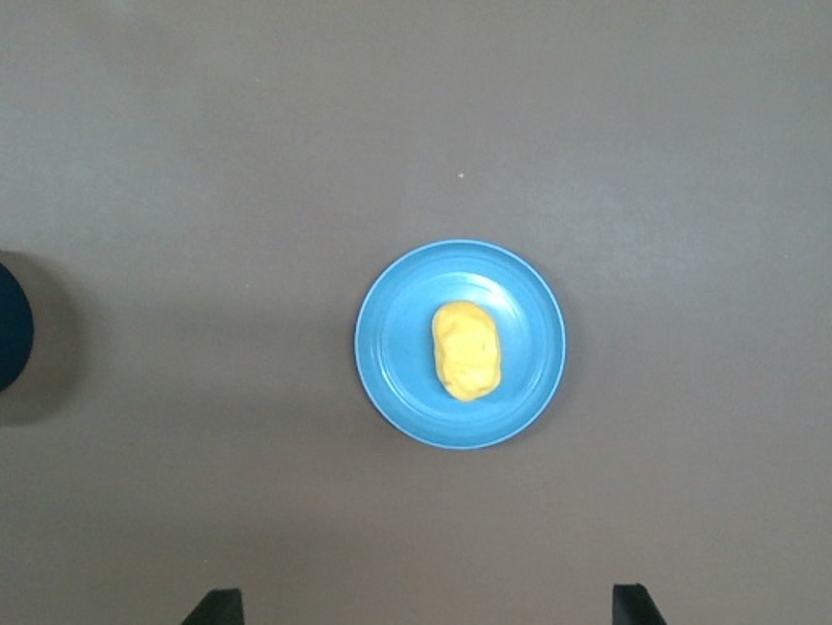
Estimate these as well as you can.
the blue plate width: 19.8 centimeters
